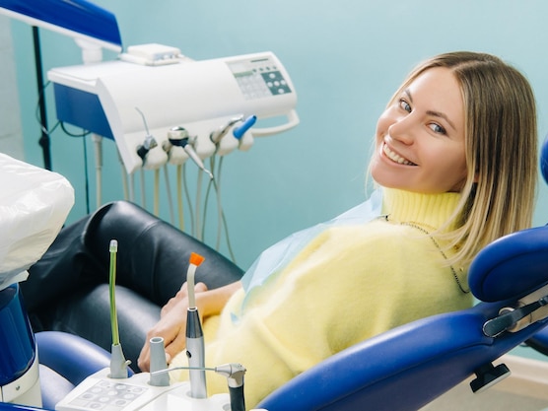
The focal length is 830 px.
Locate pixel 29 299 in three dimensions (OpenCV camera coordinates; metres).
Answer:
(-0.60, 0.23, 2.02)

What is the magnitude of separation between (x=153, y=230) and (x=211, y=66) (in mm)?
553

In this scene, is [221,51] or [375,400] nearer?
[375,400]

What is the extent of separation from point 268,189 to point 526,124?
5.19 feet

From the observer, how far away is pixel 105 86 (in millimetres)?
2115

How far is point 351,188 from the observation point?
270 centimetres

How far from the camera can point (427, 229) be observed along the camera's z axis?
1348mm

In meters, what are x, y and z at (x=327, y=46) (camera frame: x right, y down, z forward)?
(0.17, -0.49, 2.59)

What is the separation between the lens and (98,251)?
2.09 meters

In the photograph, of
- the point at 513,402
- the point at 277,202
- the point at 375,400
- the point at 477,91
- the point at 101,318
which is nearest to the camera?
the point at 375,400

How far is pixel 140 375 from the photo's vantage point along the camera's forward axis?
109cm

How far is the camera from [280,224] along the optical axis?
2.87m

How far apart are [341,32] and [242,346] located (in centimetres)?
147

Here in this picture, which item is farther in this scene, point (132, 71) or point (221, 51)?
point (221, 51)

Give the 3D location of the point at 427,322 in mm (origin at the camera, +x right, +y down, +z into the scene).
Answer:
(201, 154, 1096)

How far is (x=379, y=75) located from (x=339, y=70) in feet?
0.45

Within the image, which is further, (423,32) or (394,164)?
(423,32)

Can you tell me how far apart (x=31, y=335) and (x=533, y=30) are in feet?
5.61

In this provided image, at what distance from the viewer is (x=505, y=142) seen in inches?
51.6

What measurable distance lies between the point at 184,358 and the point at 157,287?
1.90ft

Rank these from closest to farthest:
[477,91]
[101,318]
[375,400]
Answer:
[375,400], [477,91], [101,318]

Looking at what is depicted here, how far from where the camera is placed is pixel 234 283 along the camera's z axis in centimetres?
176

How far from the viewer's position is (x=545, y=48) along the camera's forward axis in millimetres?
2256
